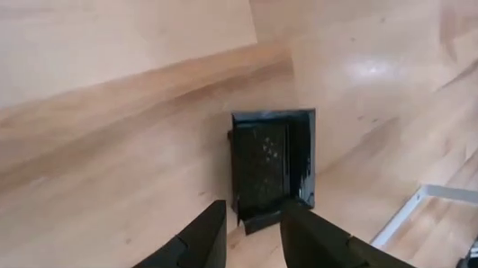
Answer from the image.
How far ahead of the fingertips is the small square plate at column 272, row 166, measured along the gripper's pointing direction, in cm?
approximately 5.7 cm
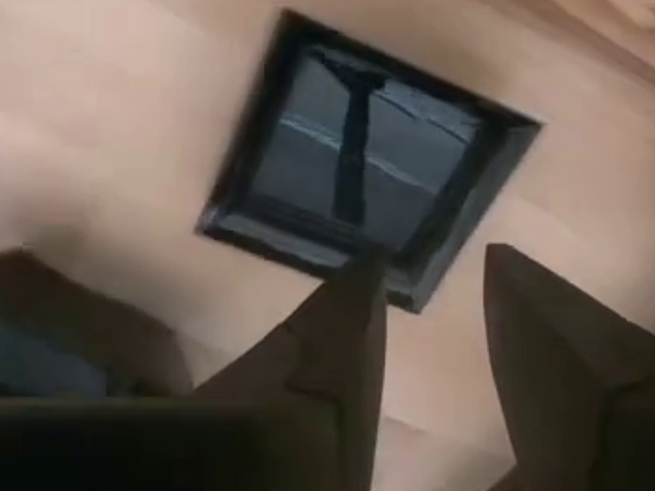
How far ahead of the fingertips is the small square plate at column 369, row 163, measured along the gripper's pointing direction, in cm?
approximately 5.2 cm
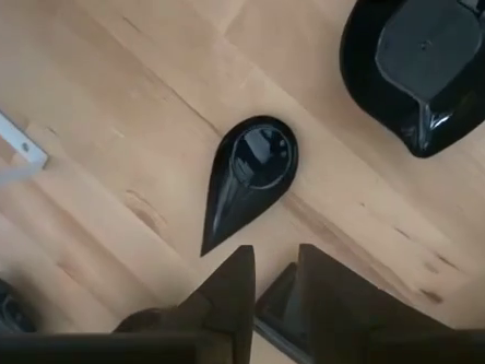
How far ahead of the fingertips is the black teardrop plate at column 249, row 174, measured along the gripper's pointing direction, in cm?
approximately 11.8 cm
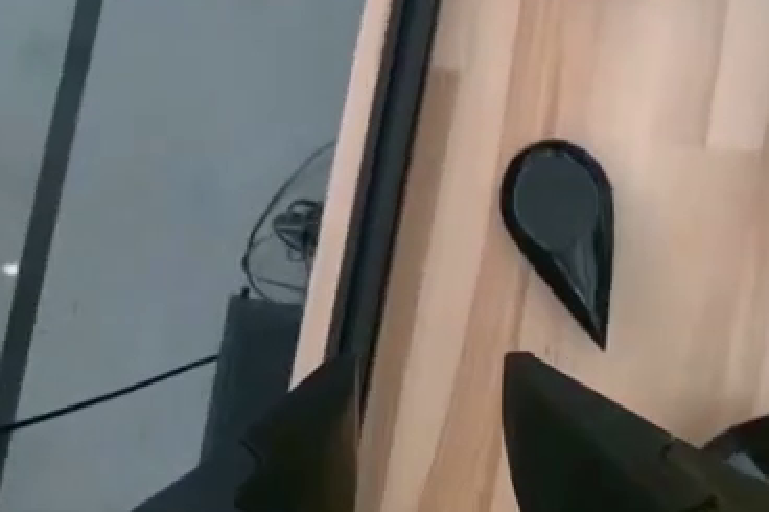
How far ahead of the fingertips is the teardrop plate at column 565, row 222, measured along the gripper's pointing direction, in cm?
approximately 19.3 cm
